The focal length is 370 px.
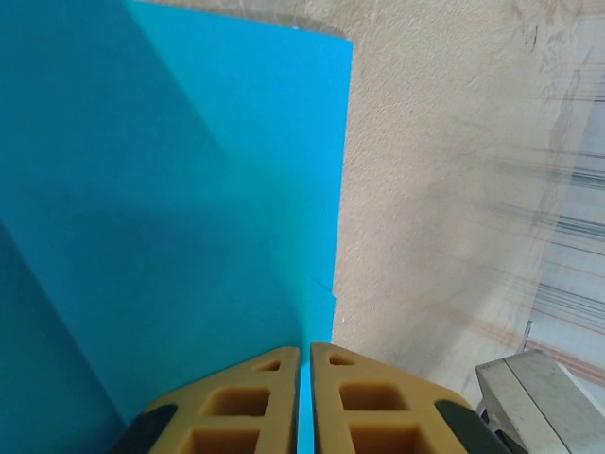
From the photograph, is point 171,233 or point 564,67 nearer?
point 171,233

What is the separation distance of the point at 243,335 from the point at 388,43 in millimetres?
78

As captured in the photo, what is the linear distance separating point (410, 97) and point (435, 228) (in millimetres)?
63

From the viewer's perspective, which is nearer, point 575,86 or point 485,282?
point 485,282

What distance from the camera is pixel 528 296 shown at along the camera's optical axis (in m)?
0.492

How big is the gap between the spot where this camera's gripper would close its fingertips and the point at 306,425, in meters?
0.026

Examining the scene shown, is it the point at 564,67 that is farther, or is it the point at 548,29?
the point at 564,67

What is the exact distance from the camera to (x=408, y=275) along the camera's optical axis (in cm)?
14.4

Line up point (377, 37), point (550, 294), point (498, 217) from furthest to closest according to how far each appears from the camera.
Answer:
point (550, 294) → point (498, 217) → point (377, 37)

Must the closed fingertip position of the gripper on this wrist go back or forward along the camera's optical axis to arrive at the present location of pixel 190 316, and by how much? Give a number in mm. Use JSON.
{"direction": "back", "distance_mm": 28}

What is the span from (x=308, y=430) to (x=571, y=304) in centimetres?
63.1

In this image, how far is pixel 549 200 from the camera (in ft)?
1.307

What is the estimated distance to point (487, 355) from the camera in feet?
1.163

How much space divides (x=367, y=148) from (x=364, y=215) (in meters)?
0.019

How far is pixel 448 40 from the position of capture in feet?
0.383

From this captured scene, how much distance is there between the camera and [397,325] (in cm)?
14.9

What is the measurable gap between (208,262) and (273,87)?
0.111 feet

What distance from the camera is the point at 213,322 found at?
70 mm

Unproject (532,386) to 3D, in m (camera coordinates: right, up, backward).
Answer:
(0.073, -0.050, -0.113)

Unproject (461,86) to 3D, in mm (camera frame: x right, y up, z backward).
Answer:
(60, 51, -134)

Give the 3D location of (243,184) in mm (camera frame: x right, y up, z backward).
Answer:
(-10, 7, -68)

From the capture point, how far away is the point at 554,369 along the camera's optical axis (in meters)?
0.116

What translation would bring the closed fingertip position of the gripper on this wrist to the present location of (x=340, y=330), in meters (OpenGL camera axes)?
(0.012, 0.002, -0.020)

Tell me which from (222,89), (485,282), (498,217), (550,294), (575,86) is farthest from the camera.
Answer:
(550,294)

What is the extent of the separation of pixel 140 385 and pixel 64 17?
5.4 centimetres

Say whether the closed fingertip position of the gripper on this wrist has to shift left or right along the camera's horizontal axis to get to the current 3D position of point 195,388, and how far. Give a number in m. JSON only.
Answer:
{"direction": "left", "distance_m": 0.021}

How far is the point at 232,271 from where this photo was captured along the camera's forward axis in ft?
0.234
